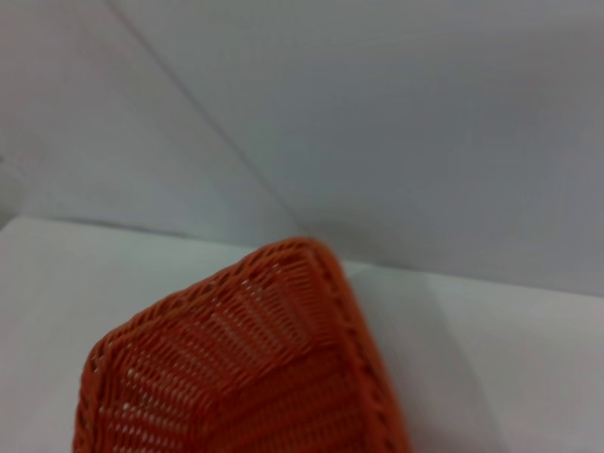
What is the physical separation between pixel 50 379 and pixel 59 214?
0.222 meters

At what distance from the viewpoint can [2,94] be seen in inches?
17.35

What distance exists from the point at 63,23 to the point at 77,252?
1.241 ft

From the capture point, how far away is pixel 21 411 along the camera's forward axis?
0.536m

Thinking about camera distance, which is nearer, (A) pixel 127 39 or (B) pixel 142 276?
(A) pixel 127 39

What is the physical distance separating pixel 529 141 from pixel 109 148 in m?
0.322

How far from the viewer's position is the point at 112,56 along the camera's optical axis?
328 mm

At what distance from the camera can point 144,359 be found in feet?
1.349

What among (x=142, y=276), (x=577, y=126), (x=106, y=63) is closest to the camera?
(x=577, y=126)

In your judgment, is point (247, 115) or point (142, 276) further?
point (142, 276)

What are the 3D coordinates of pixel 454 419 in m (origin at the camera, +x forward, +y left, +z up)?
(0.356, -0.090, -0.119)

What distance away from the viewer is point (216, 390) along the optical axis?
0.441 metres

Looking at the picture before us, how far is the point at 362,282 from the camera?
0.444m

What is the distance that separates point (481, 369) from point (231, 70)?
0.238 m

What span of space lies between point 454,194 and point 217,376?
235mm

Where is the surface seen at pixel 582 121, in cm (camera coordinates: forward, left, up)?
(23.3, -11.1, 4.3)

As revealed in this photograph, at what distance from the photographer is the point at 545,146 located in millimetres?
254

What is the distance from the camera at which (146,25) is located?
291mm

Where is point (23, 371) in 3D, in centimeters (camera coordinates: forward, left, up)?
(56.9, 28.1, -14.2)

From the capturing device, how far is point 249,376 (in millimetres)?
438

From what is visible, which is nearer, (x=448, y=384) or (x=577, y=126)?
(x=577, y=126)

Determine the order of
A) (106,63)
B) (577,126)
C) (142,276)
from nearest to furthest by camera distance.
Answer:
(577,126) → (106,63) → (142,276)
